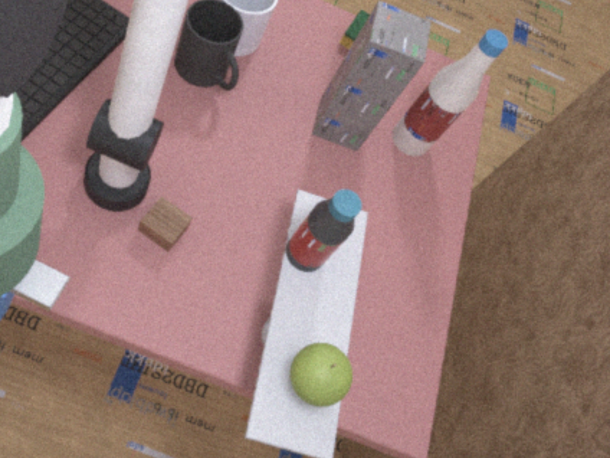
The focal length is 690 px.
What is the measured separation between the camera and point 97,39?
2.977 ft

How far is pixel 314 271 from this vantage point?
0.775 m

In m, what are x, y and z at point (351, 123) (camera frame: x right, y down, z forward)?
(0.063, -0.146, 0.939)

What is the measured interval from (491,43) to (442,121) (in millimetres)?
140

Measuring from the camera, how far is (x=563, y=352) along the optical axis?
0.921m

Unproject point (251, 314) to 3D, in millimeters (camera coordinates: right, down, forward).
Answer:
(-66, 103, 834)

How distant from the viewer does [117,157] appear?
0.733m

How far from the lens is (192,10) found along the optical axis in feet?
2.937

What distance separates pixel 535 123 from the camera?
2223mm

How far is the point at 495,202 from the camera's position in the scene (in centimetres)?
130.3

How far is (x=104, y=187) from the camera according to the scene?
80.1 cm

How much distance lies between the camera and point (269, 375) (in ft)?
2.321

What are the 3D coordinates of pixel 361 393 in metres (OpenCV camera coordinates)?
(0.067, 0.196, 0.840)

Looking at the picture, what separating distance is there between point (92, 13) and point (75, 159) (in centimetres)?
22.7
